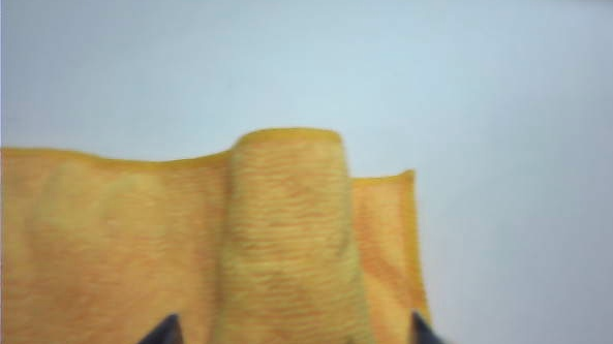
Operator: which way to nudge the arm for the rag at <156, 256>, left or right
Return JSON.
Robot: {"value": "left"}
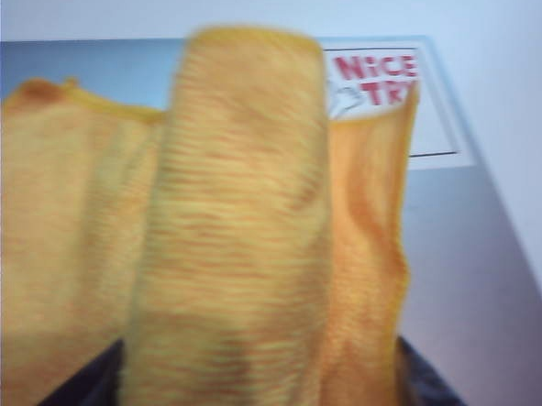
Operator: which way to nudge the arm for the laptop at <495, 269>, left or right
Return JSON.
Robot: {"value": "right"}
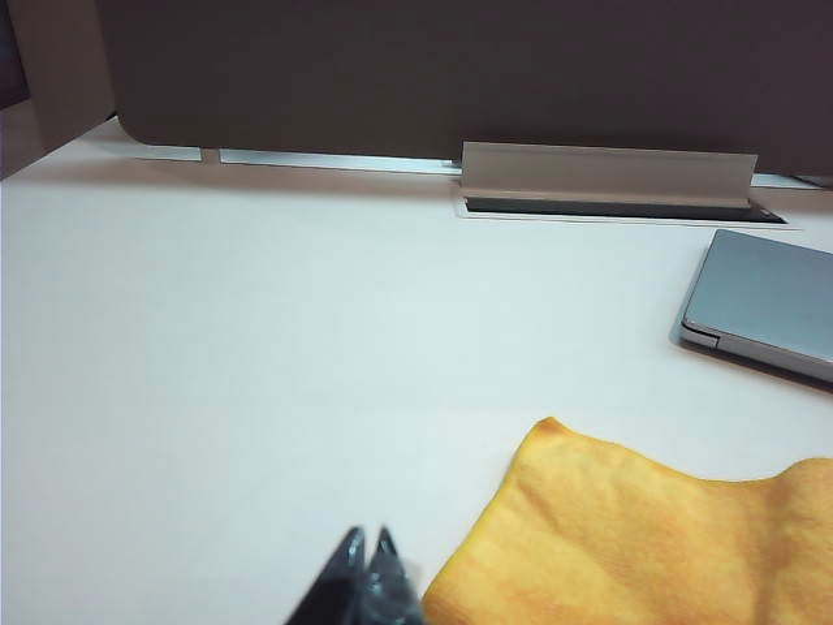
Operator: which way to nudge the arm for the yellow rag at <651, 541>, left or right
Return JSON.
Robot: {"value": "right"}
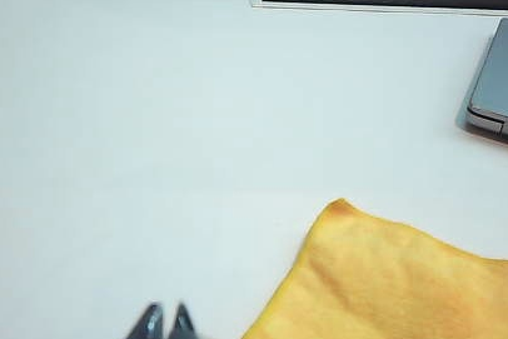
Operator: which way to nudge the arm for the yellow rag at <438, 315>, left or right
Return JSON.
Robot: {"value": "right"}
